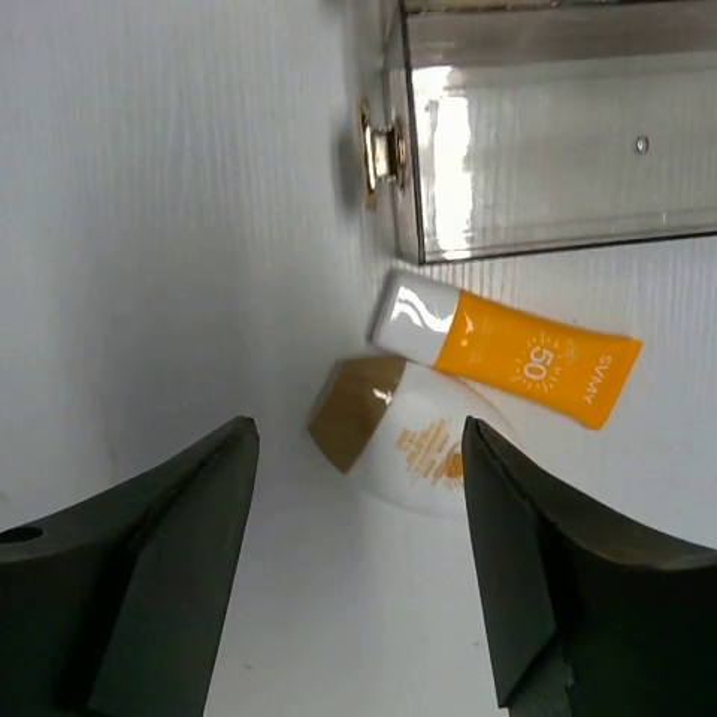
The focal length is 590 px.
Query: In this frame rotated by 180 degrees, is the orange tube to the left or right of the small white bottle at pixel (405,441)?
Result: left
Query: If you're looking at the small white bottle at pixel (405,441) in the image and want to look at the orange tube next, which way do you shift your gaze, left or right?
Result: right
